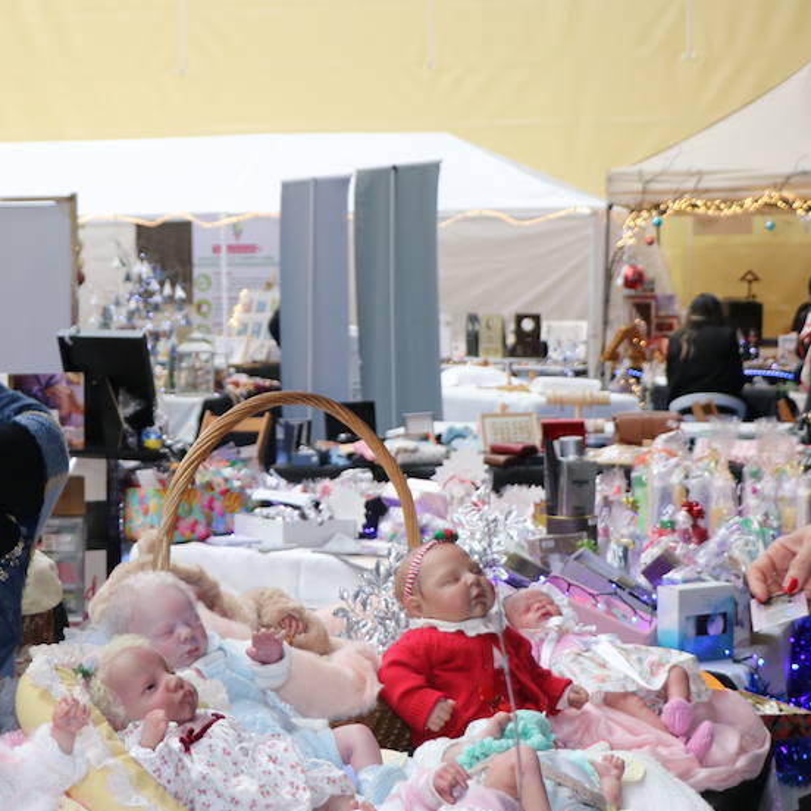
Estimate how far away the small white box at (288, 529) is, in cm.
417.6
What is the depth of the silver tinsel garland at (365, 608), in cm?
311.9
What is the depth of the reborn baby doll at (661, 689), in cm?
291.2
